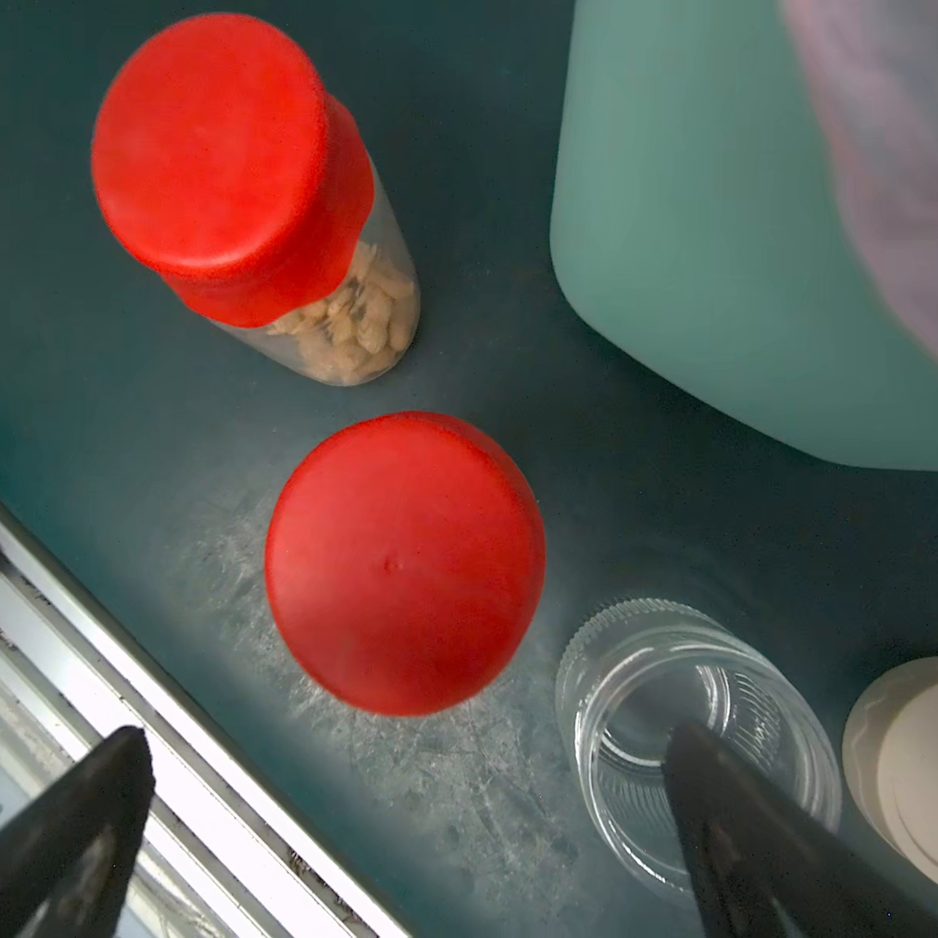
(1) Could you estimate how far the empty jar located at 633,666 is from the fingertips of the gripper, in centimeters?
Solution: 11.6 cm away.
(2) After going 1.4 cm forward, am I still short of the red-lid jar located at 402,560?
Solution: yes
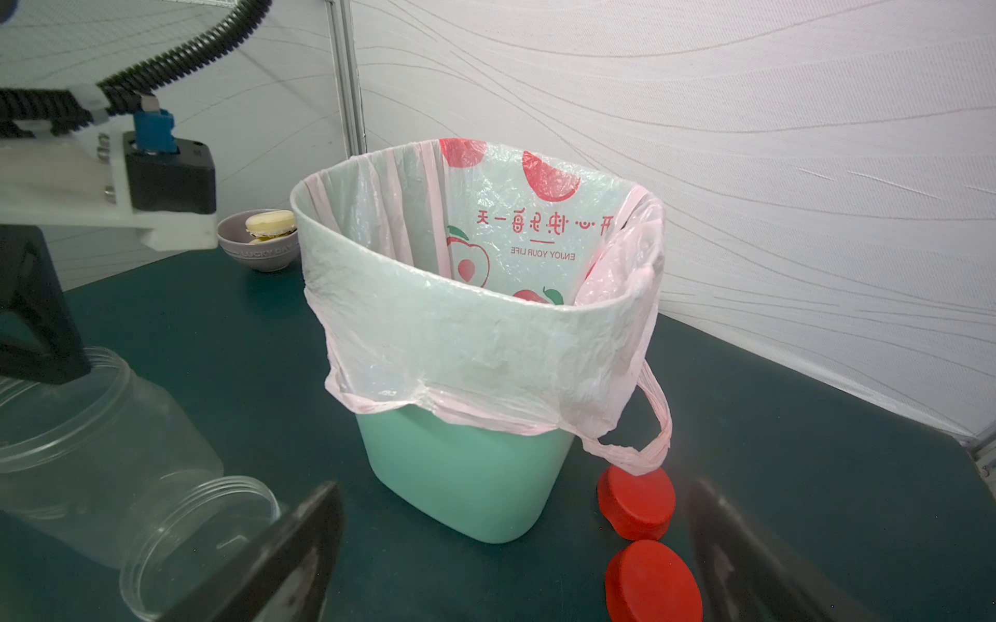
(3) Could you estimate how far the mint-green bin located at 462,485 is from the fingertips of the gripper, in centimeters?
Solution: 19.2 cm away.
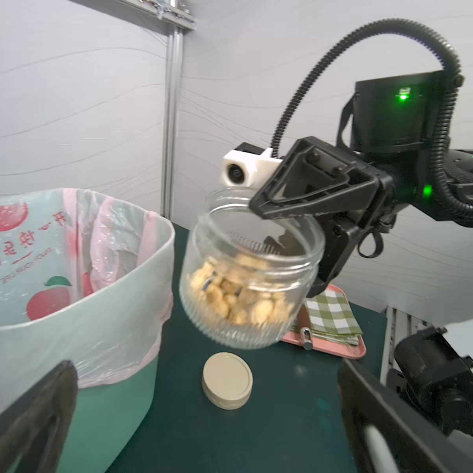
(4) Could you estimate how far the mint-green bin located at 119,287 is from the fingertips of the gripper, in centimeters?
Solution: 12.8 cm away.
